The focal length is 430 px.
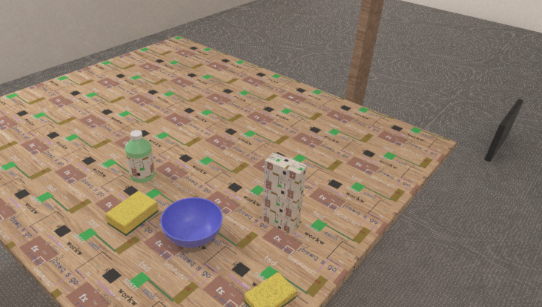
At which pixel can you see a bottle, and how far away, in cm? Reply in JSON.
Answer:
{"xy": [139, 158], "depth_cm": 112.5}

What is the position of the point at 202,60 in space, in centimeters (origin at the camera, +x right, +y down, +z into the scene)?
(-29.8, -40.1, 184.6)

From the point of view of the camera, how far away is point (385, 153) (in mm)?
1351

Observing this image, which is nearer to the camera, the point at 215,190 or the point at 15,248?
the point at 15,248

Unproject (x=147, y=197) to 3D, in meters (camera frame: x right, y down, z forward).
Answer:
(-0.311, 0.111, 1.075)

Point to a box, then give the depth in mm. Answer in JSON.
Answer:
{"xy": [283, 192], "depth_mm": 992}

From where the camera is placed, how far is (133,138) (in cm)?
111.0

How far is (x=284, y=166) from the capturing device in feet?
3.138

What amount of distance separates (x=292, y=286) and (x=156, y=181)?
50.4 centimetres

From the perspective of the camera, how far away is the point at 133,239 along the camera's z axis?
1.007m

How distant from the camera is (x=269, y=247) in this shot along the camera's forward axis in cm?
101.2

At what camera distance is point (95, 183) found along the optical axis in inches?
45.67

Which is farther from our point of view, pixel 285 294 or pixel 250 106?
pixel 250 106

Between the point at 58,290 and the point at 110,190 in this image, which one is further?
the point at 110,190

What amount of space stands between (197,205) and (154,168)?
0.794ft

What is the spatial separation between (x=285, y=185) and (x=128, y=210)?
389 mm

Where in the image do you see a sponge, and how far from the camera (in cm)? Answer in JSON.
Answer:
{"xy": [270, 296], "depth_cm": 87.3}

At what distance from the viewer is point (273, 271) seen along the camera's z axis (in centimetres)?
95.6

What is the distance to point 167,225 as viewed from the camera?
3.329 ft

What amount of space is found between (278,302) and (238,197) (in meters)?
0.351
